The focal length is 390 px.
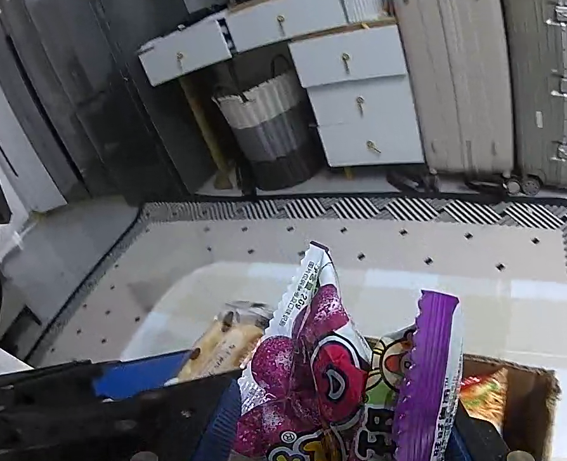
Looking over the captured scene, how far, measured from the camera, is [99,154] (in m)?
2.216

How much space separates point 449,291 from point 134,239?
1.884 metres

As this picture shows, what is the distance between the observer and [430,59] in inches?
44.94

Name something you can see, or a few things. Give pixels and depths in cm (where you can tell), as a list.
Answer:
- crackers [224,342]
- purple candy bag [345,421]: 9.3 cm
- patterned rug [377,231]: 132.4 cm

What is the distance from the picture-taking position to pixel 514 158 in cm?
122.4

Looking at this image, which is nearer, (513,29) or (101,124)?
(513,29)

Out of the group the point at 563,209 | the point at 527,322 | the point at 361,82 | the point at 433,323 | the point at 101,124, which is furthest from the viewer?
the point at 101,124

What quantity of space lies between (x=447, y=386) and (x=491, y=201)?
1365 mm

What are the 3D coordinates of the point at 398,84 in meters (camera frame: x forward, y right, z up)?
(1.268, 0.387, 0.524)

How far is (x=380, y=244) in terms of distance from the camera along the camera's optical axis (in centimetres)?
126.3

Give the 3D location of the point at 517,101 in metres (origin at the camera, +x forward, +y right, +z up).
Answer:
(1.062, 0.740, 0.454)

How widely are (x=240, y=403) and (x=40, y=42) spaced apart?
2.502 m

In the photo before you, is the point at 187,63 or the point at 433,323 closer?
the point at 433,323

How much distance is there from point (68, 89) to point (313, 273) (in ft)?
7.884

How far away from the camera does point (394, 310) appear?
1.238 feet

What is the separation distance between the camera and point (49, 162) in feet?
8.344

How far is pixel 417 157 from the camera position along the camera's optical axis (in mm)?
1426

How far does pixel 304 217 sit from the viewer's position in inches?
60.99
